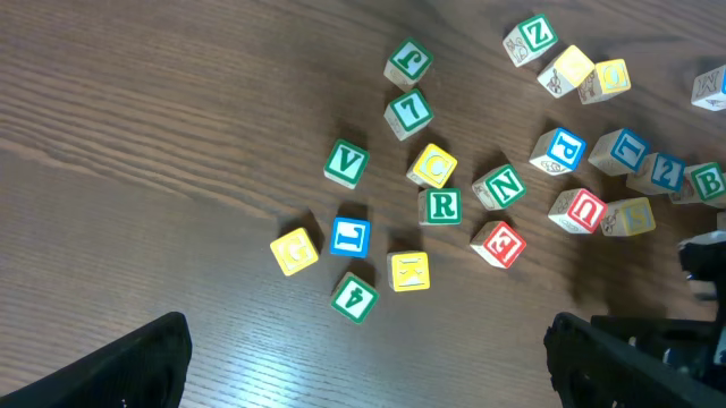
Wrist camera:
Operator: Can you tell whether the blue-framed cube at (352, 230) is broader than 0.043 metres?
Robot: No
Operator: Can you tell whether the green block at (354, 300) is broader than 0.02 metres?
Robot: Yes
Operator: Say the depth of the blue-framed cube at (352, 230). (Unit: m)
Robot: Close to 0.304 metres.
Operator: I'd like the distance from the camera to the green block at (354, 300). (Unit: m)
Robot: 0.300 metres from the camera.
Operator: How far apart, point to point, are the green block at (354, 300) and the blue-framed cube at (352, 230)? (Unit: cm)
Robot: 5.7 centimetres
